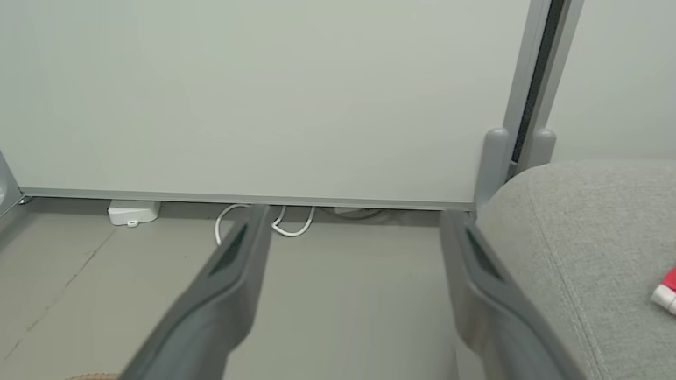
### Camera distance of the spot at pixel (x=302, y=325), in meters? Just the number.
0.684

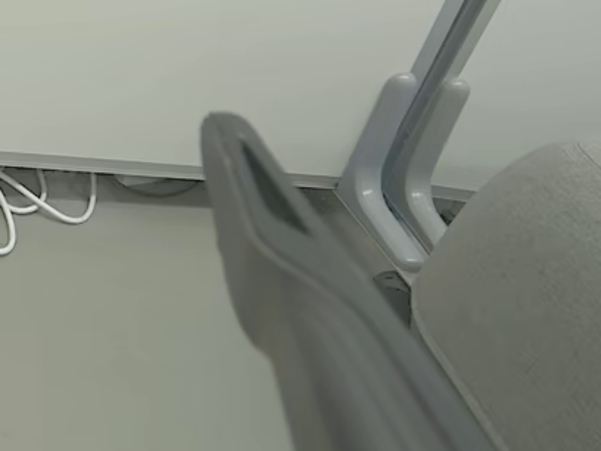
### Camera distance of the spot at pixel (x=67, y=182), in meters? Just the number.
0.897

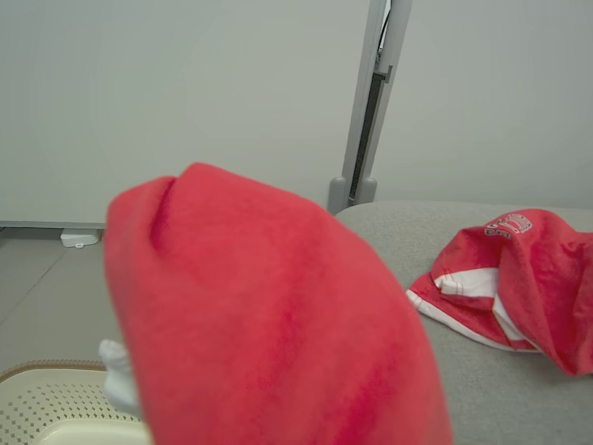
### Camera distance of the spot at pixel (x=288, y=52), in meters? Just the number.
0.586

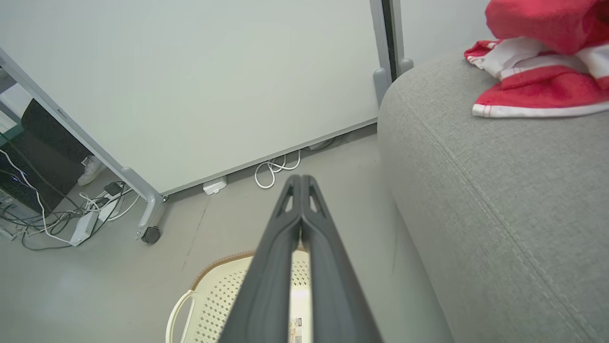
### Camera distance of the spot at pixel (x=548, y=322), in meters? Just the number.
0.141

